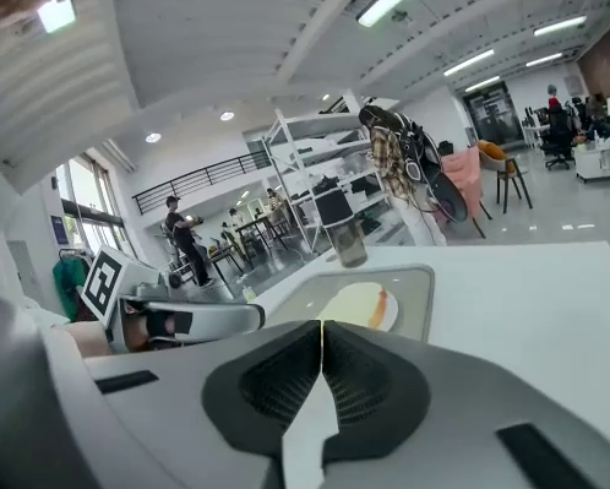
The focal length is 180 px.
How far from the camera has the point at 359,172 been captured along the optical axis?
236.5 centimetres

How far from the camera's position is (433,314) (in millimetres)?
239

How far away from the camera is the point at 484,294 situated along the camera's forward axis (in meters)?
0.208

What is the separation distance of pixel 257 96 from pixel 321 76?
1282 mm

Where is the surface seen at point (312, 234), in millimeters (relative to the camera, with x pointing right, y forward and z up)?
(106, 2509, 133)

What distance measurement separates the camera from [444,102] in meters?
3.317

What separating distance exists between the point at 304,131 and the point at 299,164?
28.41 inches

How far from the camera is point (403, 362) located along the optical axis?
6.1cm

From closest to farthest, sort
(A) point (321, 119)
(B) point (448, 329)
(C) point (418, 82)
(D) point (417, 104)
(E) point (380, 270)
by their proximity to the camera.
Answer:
(B) point (448, 329), (E) point (380, 270), (A) point (321, 119), (C) point (418, 82), (D) point (417, 104)

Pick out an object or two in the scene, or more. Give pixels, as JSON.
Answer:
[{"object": "bread", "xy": [352, 305]}]

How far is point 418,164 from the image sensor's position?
3.479 ft

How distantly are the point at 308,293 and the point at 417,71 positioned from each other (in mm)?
5193

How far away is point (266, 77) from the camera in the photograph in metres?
2.148

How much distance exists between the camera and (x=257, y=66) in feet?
6.176

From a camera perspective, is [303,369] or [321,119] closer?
[303,369]

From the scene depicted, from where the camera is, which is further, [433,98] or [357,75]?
[433,98]

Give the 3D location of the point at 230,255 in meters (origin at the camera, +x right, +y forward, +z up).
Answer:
(-1.460, 3.570, -0.226)

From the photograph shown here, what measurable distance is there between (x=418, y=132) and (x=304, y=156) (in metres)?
1.175
